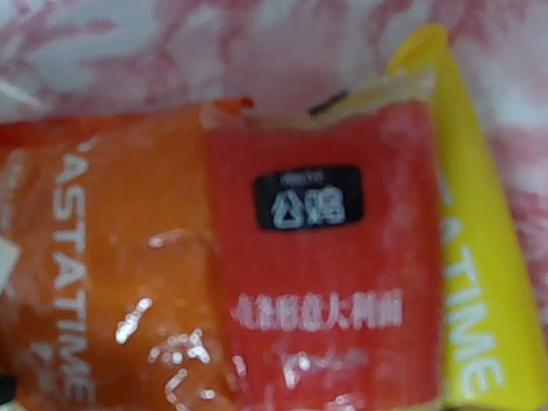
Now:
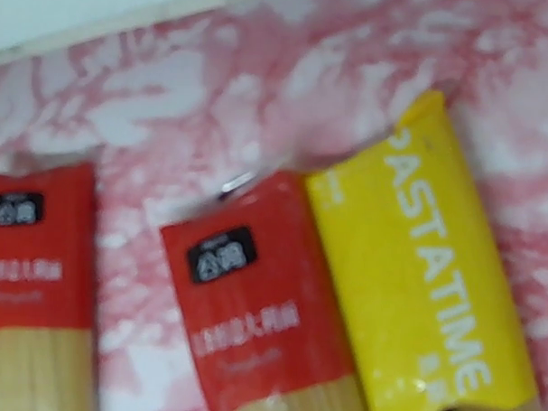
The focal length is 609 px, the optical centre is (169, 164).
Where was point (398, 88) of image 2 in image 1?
[389, 20]
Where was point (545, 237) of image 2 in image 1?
out of view
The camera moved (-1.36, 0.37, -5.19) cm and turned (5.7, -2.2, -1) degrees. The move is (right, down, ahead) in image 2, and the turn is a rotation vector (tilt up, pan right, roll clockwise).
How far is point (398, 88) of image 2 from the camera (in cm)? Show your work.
Same point in image 1: (389, 20)
Lens distortion: too large to triangulate
Estimated depth ≈ 29.8 cm
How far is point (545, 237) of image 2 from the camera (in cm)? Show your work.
Same point in image 1: out of view, so can't triangulate
Estimated depth ≈ 24.3 cm
